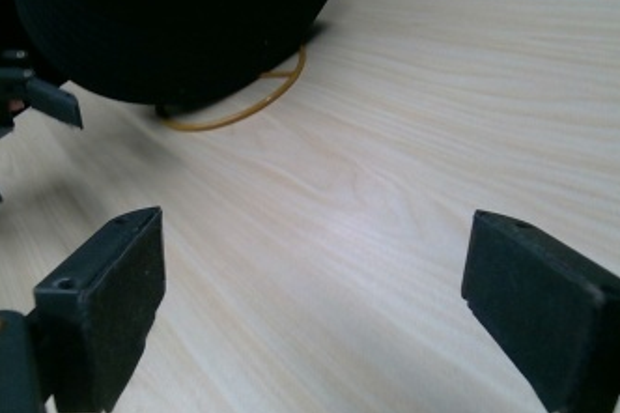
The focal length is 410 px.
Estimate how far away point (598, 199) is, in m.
0.199
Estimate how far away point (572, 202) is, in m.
0.202
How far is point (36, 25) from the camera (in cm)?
33.0
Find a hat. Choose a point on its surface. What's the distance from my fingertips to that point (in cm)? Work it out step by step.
Where the fingertips would meet: at (305, 223), depth ≈ 11.2 cm
Hat: at (157, 40), depth ≈ 31.8 cm
Forward = object depth - fingertip depth = 31.8 - 11.2 = 20.6 cm
Right of the fingertips ≈ -10.0 cm
Down from the fingertips ≈ -13.2 cm
Straight-line distance = sqrt(forward^2 + right^2 + down^2) = sqrt(20.6^2 + (-10.0)^2 + (-13.2)^2) = 26.4 cm
